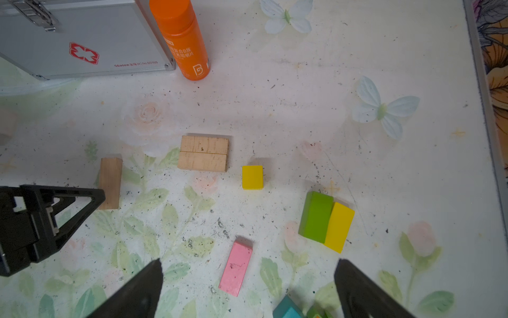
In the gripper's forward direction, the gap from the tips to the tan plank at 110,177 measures 180 millimeters.
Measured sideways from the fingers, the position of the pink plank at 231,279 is 21 millimeters to the left.
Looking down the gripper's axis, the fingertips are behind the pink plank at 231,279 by 92 millimeters.
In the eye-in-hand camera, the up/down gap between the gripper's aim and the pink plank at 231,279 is 149 millimeters down.
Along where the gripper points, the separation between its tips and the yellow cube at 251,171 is 164 millimeters.
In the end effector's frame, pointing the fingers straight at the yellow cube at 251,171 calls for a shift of 6 millimeters to the right and 32 millimeters down.
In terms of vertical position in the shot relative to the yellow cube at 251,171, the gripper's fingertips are further down.
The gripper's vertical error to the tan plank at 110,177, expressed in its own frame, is 47 millimeters down.
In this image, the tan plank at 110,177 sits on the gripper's left.
